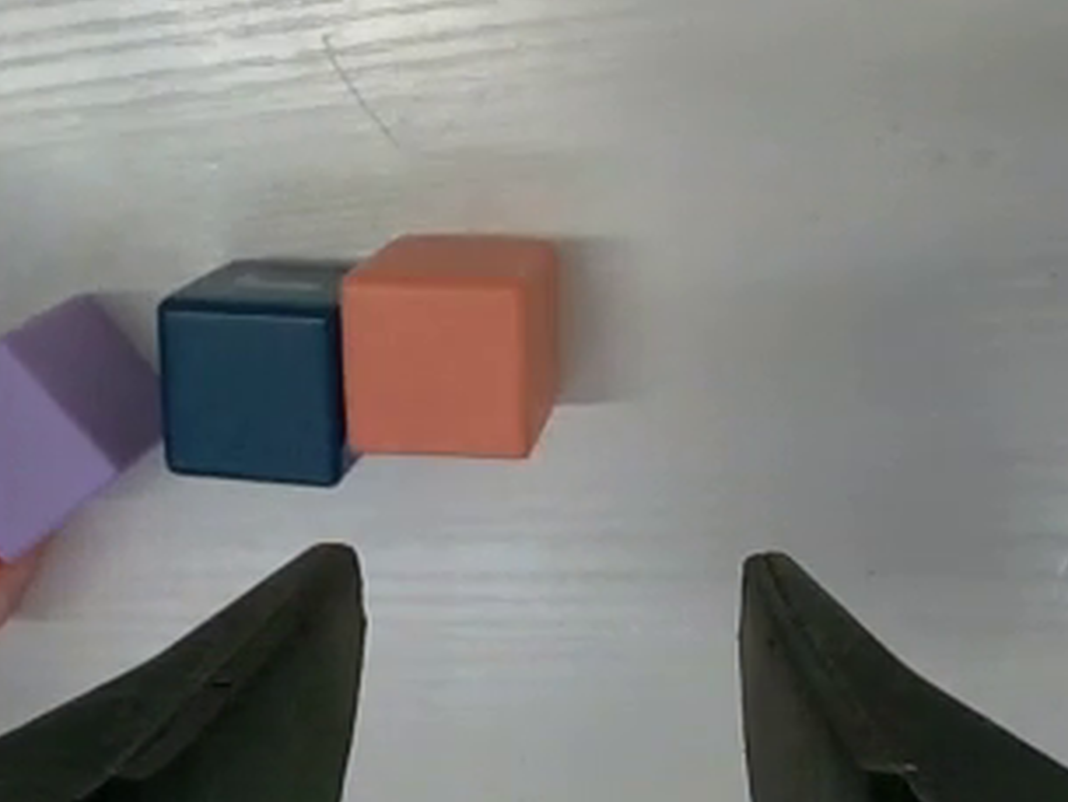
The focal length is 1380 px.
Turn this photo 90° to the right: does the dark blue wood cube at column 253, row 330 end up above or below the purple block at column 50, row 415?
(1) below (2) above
(1) below
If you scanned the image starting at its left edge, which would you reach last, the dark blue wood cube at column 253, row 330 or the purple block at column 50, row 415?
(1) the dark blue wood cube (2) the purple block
(1) the dark blue wood cube
